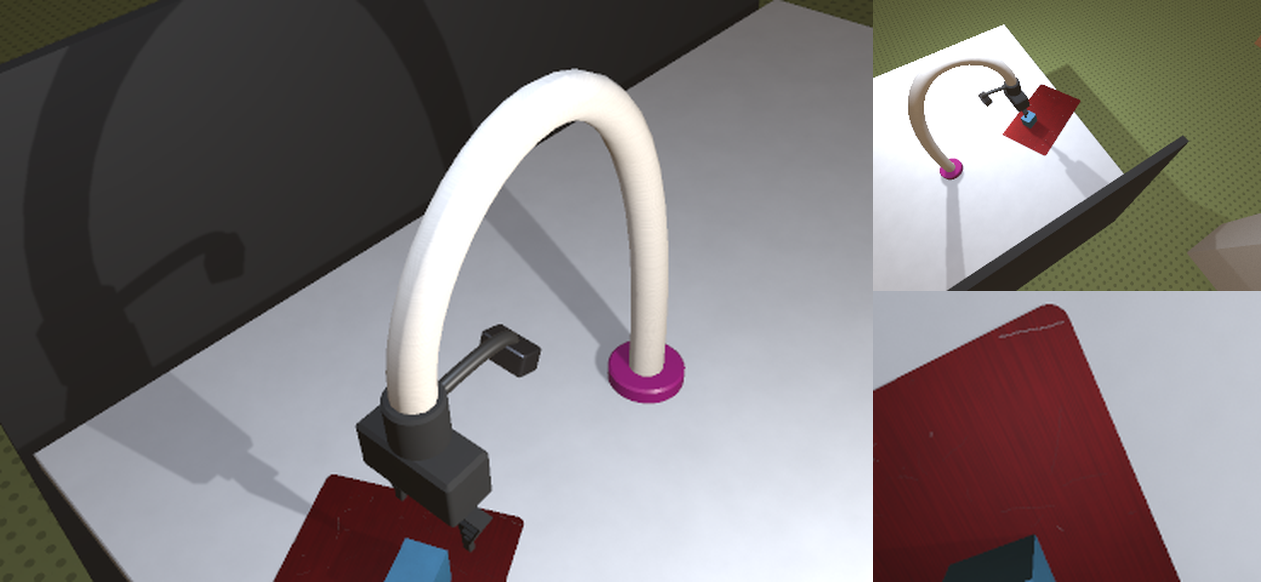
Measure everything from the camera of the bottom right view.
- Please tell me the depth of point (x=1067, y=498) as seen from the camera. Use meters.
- Point (x=1067, y=498) sits about 0.251 meters away.
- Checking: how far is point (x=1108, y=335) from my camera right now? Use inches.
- Point (x=1108, y=335) sits about 9.4 inches away.
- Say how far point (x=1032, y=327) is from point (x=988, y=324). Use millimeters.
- That's roughly 19 millimeters.
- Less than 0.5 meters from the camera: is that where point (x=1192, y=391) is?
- yes
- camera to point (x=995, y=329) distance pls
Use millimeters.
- Close to 237 millimeters.
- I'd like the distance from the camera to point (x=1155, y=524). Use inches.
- The camera is 10.0 inches from point (x=1155, y=524).
